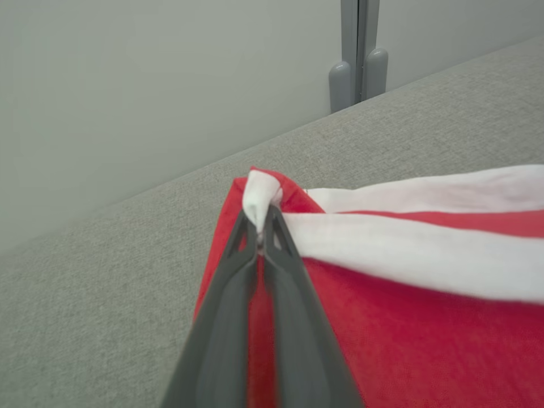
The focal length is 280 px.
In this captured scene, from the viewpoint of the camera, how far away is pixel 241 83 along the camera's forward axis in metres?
0.45

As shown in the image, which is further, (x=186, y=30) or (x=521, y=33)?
(x=521, y=33)

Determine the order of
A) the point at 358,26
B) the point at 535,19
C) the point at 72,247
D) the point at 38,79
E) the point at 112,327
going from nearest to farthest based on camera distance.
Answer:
the point at 112,327 < the point at 72,247 < the point at 38,79 < the point at 358,26 < the point at 535,19

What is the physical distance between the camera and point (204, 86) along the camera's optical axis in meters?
0.44

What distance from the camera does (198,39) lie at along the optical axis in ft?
1.25

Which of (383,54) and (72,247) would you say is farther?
(383,54)

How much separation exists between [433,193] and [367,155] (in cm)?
4.6

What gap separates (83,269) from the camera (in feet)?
0.58

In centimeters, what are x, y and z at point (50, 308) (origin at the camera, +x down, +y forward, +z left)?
(6.4, 16.3, 13.5)

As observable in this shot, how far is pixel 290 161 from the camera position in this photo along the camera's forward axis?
19.3 cm

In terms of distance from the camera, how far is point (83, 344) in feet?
0.47

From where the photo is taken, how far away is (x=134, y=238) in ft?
0.59

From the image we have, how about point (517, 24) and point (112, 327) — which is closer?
point (112, 327)

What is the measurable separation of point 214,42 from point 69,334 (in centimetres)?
39.0

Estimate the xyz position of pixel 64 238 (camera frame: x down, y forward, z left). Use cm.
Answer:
(2.6, 20.1, 15.5)

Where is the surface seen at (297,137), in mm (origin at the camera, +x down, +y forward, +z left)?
(-51, 209, -19)

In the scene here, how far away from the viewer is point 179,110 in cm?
45.6

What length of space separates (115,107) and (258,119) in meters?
0.24

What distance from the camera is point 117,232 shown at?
19.0cm

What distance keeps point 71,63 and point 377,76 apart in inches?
18.95

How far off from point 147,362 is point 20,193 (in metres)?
0.55

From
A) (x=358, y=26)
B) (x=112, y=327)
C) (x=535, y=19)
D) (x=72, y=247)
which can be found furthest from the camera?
(x=535, y=19)

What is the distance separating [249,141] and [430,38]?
372 mm
